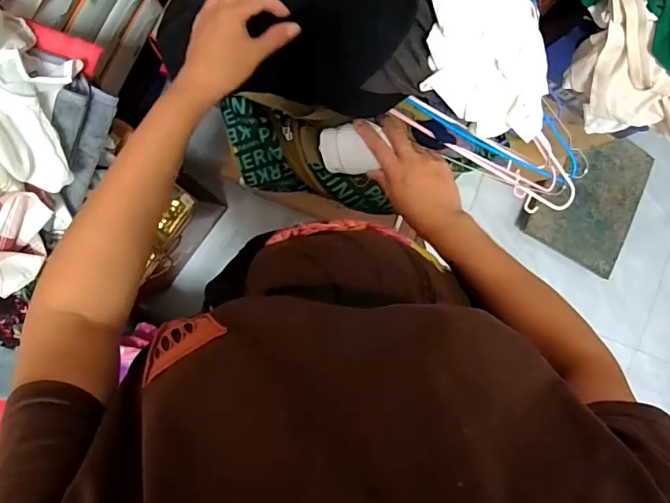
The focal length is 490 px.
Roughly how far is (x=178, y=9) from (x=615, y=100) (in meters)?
0.567

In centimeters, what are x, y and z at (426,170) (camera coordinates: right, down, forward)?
(10.5, -9.3, 54.3)

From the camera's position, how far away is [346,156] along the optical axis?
1.896ft

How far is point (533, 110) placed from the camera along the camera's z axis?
55.1 cm

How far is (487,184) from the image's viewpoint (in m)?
1.433

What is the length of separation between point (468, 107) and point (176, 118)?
1.177 feet

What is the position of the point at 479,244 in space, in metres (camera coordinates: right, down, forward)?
(0.156, -0.007, 0.510)

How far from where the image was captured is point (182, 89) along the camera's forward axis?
1.257ft

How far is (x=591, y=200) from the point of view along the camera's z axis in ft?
4.397

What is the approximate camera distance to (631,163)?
1.335 meters

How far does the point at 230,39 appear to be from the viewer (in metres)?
0.403

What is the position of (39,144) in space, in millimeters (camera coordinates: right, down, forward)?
(-421, -145, 581)

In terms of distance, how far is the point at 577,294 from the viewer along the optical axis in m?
1.418

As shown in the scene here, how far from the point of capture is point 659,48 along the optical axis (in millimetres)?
457
